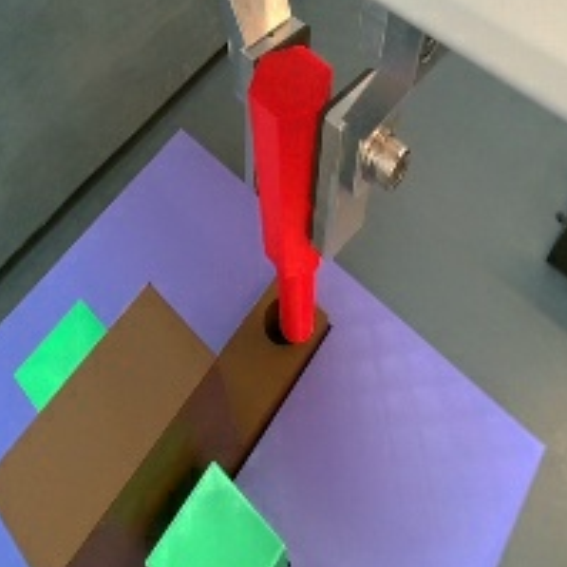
**Question:** What's the z-distance of point x=408, y=417 from the camera?
**Answer:** 20.0 centimeters

**Question:** Tell me if point x=562, y=491 is nearer to the camera than 56 centimeters. Return a boolean.
**Answer:** True

**Question:** How far from point x=562, y=491 is point x=317, y=178?
**Answer:** 20.5 centimeters

**Question:** Estimate depth: point x=58, y=514.
**Answer:** 11.0 centimeters

**Question:** Find the distance between point x=428, y=297 and the camera.
**Answer:** 28.4 centimeters

**Question:** What's the range from the camera to point x=294, y=155?
**Answer:** 12.3 centimeters

**Question:** What's the distance to point x=468, y=186 from the camera position?
**Answer:** 31.8 centimeters

**Question:** Give me the direct distance from point x=428, y=297 to point x=408, y=417.
**Answer:** 9.9 centimeters

